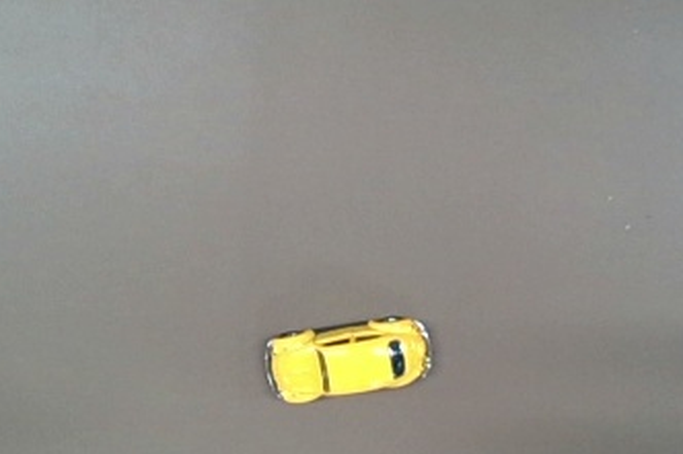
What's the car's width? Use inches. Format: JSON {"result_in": 1.7}
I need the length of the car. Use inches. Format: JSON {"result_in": 4.3}
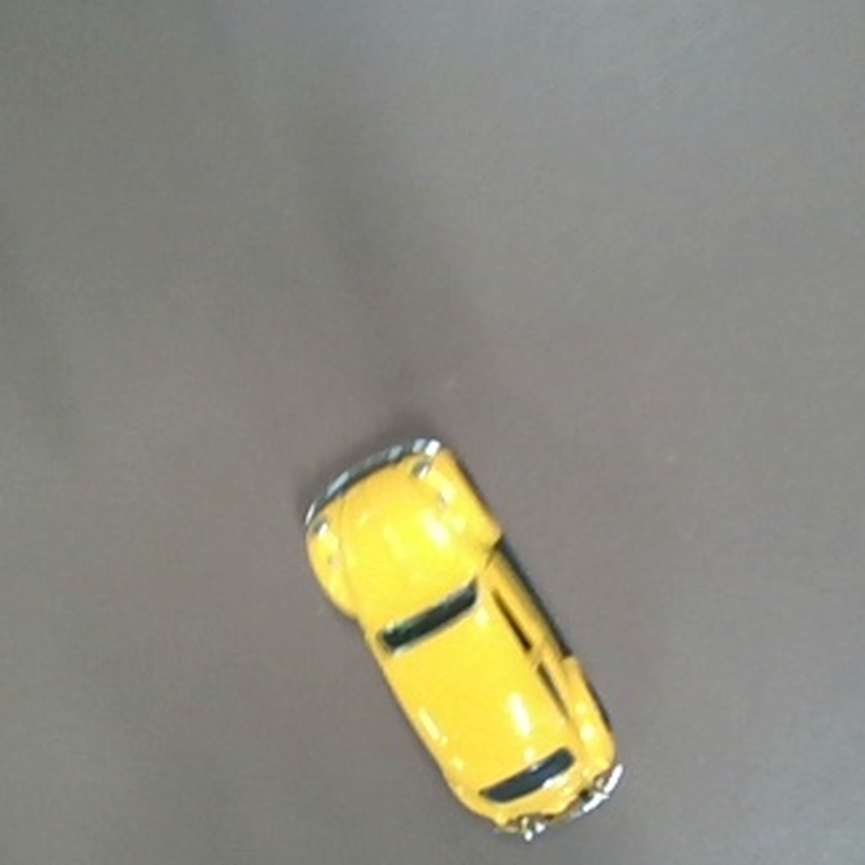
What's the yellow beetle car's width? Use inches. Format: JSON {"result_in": 1.7}
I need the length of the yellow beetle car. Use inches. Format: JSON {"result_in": 4.1}
